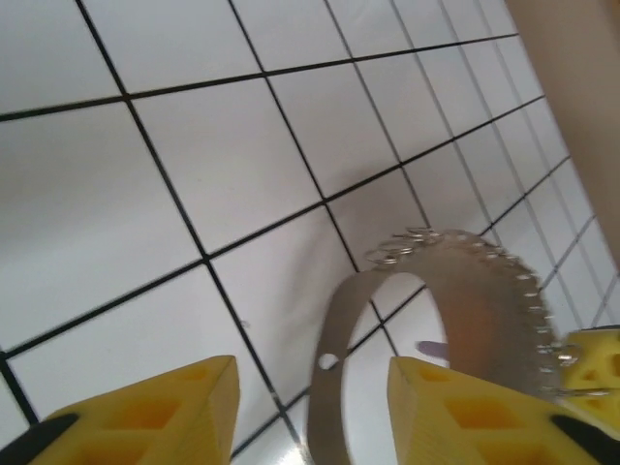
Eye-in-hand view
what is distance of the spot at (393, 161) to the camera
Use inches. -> 13 in.
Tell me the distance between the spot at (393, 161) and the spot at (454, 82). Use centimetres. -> 17 cm.
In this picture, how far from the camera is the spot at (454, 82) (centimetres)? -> 43 cm.
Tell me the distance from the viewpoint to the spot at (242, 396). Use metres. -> 0.21 m.
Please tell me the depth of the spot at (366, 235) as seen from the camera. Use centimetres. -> 30 cm.
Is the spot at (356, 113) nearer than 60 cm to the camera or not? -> Yes.
